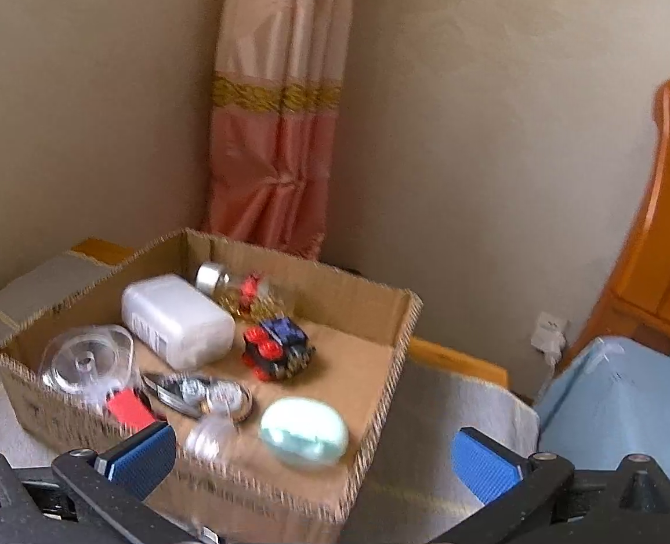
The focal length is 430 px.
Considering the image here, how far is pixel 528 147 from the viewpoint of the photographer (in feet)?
2.963

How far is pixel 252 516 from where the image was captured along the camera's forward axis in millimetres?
195

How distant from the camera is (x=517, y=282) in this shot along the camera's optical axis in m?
1.036

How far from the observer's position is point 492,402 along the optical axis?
38.6cm

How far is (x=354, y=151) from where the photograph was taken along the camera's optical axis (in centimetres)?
104.4

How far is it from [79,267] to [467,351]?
100.4 centimetres

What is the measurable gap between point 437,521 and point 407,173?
0.873m

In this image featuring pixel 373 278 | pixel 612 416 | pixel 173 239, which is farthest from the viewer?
pixel 373 278

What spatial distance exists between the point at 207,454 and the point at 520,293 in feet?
3.278

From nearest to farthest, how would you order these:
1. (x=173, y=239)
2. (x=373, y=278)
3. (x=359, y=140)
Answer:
(x=173, y=239) → (x=359, y=140) → (x=373, y=278)

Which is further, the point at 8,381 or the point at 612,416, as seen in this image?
the point at 612,416

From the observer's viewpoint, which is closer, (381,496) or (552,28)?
(381,496)

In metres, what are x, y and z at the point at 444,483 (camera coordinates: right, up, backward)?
(0.086, -0.159, -0.296)

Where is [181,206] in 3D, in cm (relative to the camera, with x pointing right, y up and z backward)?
(-30.8, 13.9, -83.5)

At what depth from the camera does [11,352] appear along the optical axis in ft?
0.769

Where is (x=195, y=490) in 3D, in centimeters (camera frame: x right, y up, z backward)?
(-7.4, -11.5, -20.0)

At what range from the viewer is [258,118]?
0.723m

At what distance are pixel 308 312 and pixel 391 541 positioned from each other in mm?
237

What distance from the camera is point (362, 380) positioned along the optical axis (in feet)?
1.199

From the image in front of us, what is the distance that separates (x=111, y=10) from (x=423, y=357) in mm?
620

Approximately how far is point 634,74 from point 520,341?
76.4 cm

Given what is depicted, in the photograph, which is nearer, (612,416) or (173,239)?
(173,239)

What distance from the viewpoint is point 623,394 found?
2.036 feet
